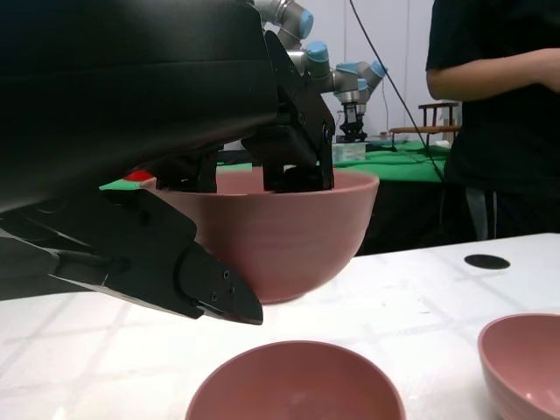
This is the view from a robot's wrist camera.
Prompt: Tell me how far it is between the person at (499, 115) and pixel (341, 111).
Response: 64.7 cm

